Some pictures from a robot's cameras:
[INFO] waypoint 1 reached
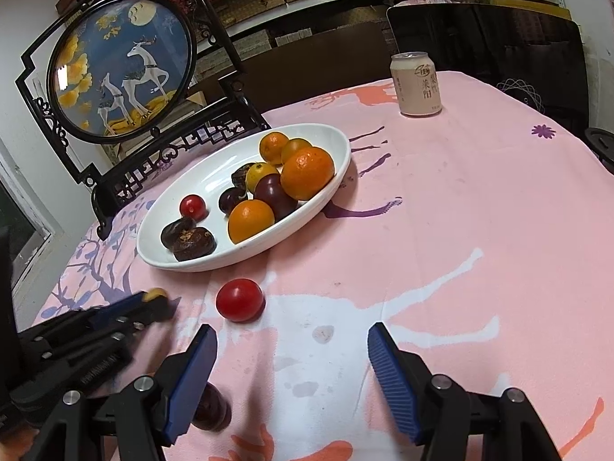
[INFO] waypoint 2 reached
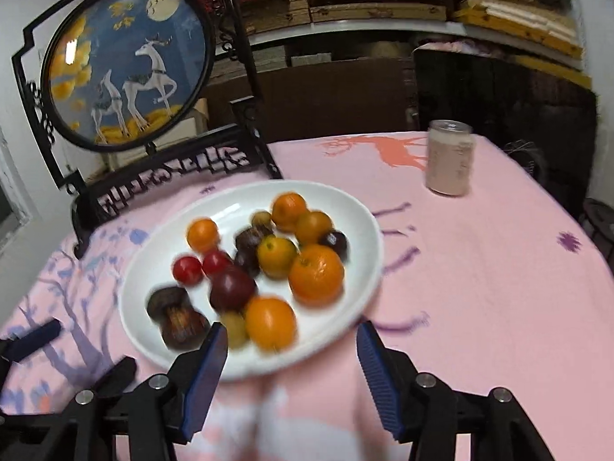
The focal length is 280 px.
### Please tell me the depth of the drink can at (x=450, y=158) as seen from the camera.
About 28.0 centimeters.

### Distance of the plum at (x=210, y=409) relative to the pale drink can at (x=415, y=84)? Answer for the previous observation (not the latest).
About 40.6 centimeters.

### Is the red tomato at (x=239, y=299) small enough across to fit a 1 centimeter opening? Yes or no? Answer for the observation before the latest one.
No.

